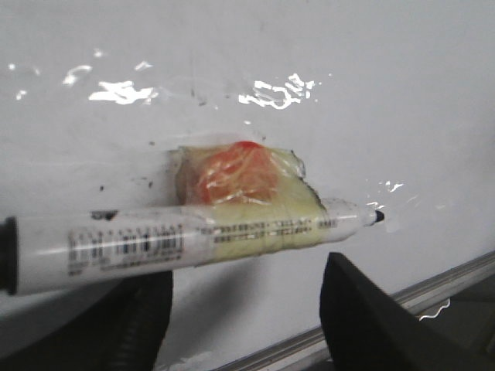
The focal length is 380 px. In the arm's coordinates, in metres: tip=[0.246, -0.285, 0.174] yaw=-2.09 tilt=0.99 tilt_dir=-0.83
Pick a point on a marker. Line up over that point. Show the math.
Marker: at (49, 253)
Spot straight below the gripper: (205, 301)
Offset right in the picture ≈ -0.054 m
Offset up in the picture ≈ -0.008 m (as if seen from straight overhead; perspective puts the point's pixel above the landing spot)
Picture right, in the arm's axes = (cos(yaw), sin(yaw)) = (cos(-2.09), sin(-2.09)) = (-0.496, -0.868)
Picture up, in the arm's axes = (-sin(yaw), cos(yaw)) = (0.868, -0.496)
Move = offset right × picture right + offset up × picture up = -0.054 × (-0.496, -0.868) + (-0.008) × (0.868, -0.496) = (0.020, 0.051) m
Goal = tip + move = (0.246, -0.285) + (0.020, 0.051) = (0.266, -0.234) m
Length of the move = √(0.020² + 0.051²) = 0.055 m
Lined up already (within 0.02 m)? 0.055 ≥ 0.02, so no
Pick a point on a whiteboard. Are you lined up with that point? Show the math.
Whiteboard: at (112, 84)
Spot straight below the gripper: (205, 301)
Offset right in the picture ≈ -0.052 m
Offset up in the picture ≈ 0.037 m
Picture right, in the arm's axes = (cos(yaw), sin(yaw)) = (cos(-2.09), sin(-2.09)) = (-0.496, -0.868)
Picture up, in the arm's axes = (-sin(yaw), cos(yaw)) = (0.868, -0.496)
Move = offset right × picture right + offset up × picture up = -0.052 × (-0.496, -0.868) + 0.037 × (0.868, -0.496) = (0.058, 0.027) m
Goal = tip + move = (0.246, -0.285) + (0.058, 0.027) = (0.304, -0.258) m
Length of the move = √(0.058² + 0.027²) = 0.064 m
Lined up (within 0.02 m)? 0.064 ≥ 0.02, so no
